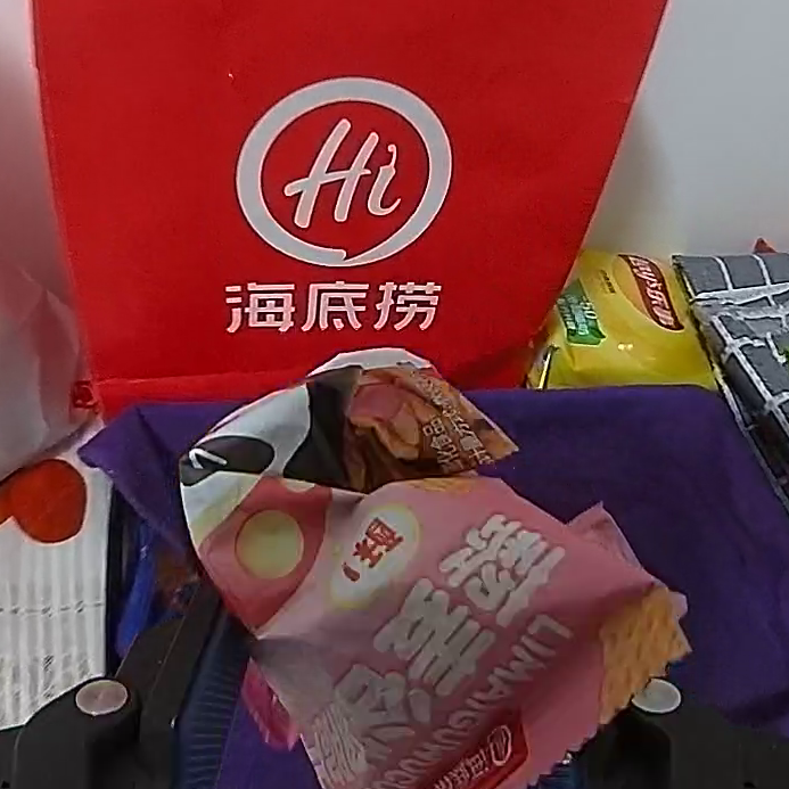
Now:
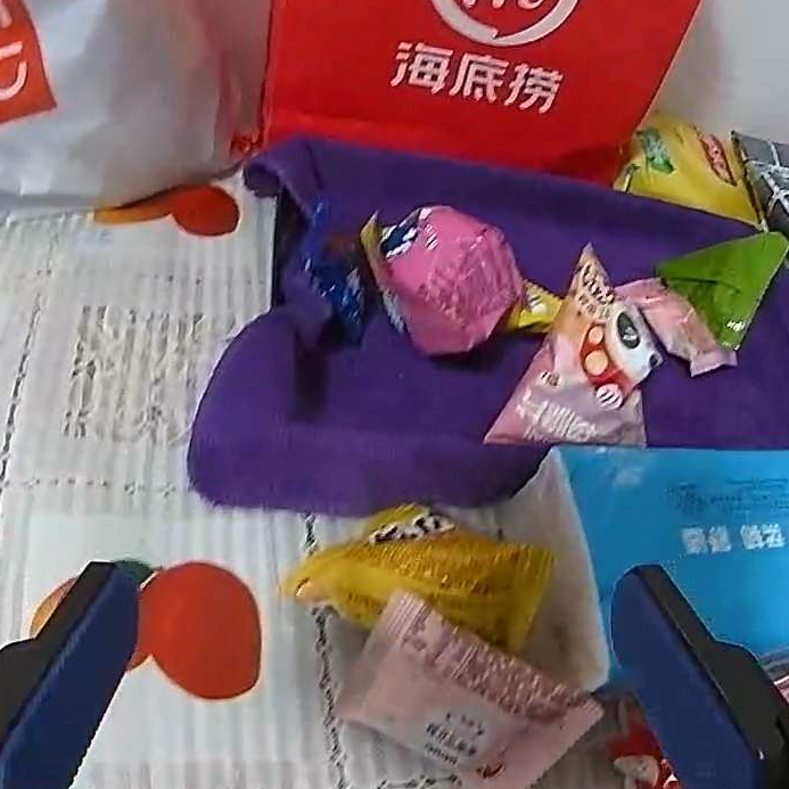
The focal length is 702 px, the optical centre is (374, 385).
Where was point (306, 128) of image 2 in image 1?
[139, 394]
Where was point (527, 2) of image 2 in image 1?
[380, 208]
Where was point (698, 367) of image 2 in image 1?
hidden
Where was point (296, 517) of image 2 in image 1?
out of view
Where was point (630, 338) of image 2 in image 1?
hidden
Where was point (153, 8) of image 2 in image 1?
out of view
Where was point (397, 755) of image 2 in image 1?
out of view
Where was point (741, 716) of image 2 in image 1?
on the gripper
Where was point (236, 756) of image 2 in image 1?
out of view
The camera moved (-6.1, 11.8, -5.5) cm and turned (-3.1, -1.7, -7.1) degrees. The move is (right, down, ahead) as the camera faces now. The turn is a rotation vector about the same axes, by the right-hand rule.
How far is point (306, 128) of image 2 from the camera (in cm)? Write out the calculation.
In image 1: (139, 394)
Lens distortion: too large to triangulate
Depth by eye ~ 37.6 cm
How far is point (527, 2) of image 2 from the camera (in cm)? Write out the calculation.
In image 1: (380, 208)
Lens distortion: too large to triangulate
Depth by eye ~ 32.4 cm
